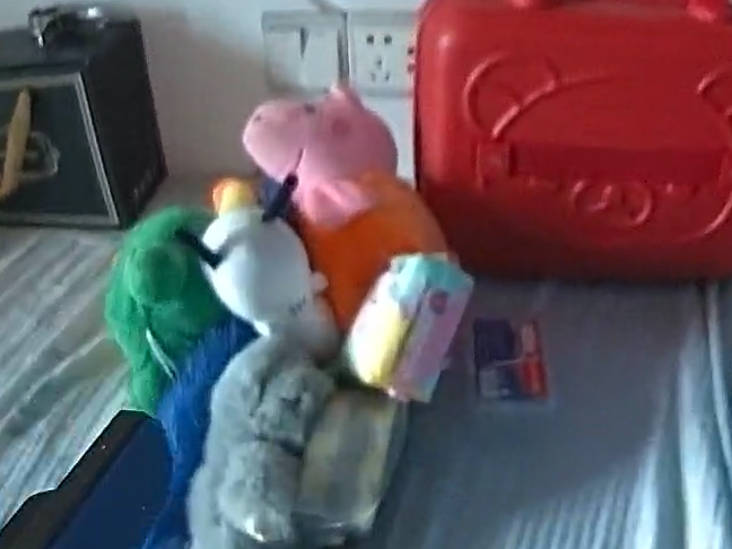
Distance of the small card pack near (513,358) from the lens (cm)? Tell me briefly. 46.5 centimetres from the camera.
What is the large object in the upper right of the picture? A red case
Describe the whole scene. Several plush toys are bunched together on a pale striped surface, along with a small pastel-coloured package. Behind them are a wall with a switch and a socket, a dark box and a bright case. The picture is a little blurry.
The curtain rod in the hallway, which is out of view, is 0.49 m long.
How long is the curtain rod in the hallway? 0.49 m
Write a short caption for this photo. Soft toys gathered on a bed
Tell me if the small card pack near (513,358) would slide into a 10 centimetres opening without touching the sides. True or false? true
